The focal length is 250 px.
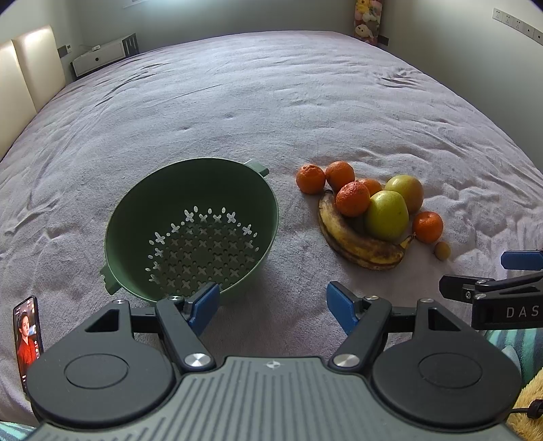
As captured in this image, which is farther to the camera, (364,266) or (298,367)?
(364,266)

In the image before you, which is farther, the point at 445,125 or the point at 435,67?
the point at 435,67

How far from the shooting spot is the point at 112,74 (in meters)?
0.923

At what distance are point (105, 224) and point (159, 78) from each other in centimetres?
70.6

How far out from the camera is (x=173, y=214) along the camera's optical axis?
0.332m

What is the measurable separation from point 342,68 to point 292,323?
2.772ft

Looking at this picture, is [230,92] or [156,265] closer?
[156,265]

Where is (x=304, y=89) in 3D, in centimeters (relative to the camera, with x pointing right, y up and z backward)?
(8.4, 36.5, -59.9)

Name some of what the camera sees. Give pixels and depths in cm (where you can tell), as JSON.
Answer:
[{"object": "spotted brown banana", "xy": [356, 244], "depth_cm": 28.5}, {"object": "empty green colander", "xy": [190, 233], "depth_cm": 33.2}, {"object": "green apple", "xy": [387, 215], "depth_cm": 28.7}, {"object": "yellow-red mango", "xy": [407, 191], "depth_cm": 32.0}, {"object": "phone", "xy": [29, 343]}, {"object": "bed cover", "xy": [271, 101], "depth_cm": 55.8}]

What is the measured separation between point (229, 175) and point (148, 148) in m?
0.269

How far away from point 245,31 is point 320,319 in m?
2.286

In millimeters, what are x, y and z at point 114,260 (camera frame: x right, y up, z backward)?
(-165, -34, -225)

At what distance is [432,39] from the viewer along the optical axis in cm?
125.9

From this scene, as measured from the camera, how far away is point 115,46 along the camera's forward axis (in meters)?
1.216

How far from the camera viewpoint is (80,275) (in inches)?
11.24

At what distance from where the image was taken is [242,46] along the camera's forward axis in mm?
965

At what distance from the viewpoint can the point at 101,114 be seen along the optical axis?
0.613 m

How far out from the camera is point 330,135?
0.456m
